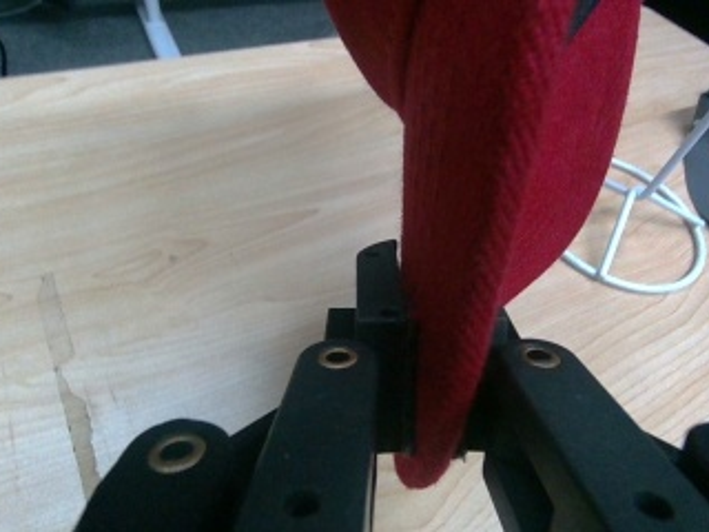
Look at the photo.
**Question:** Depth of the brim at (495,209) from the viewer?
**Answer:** 6.5 centimeters or so.

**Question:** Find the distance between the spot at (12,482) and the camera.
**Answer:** Depth: 19.4 centimeters.

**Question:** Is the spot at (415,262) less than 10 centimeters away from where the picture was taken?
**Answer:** yes

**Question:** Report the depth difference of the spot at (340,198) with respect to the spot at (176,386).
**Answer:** The spot at (340,198) is farther by 9.2 centimeters.

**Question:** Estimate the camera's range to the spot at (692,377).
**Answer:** Roughly 27.2 centimeters from the viewpoint.

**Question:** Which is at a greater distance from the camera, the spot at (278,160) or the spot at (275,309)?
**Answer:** I think the spot at (278,160).

